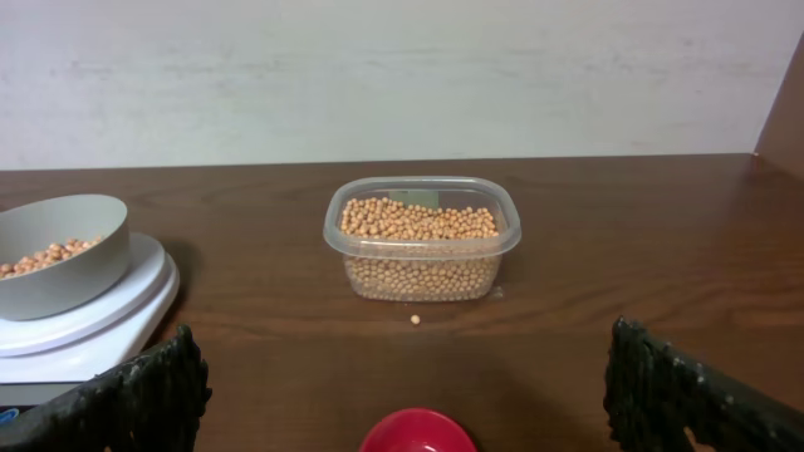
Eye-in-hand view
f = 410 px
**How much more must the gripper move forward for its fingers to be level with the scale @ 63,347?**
~15.0 centimetres

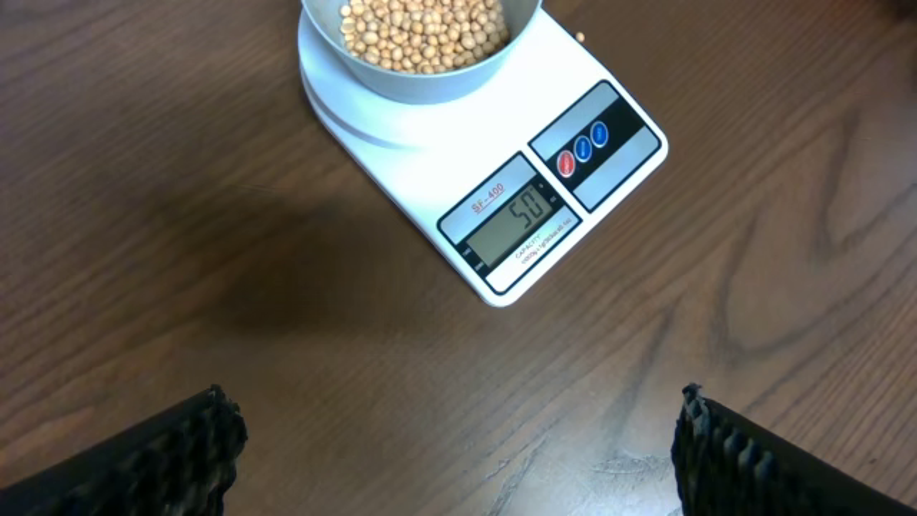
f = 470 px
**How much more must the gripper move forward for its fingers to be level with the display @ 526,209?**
~18.2 centimetres

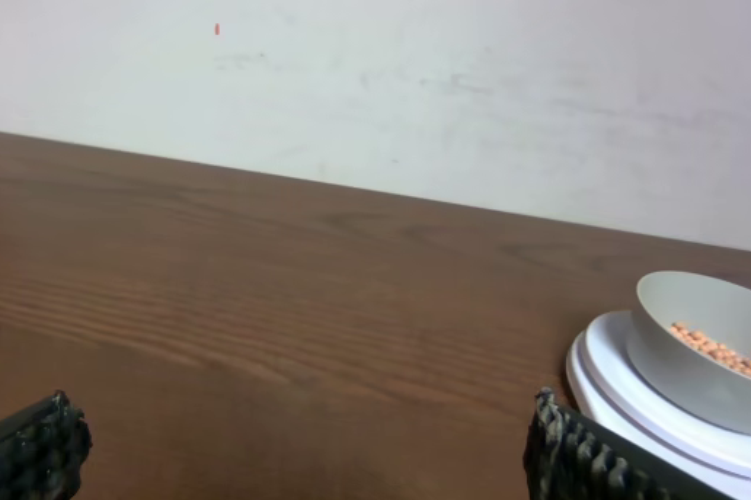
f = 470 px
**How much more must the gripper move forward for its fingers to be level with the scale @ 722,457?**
~12.2 centimetres

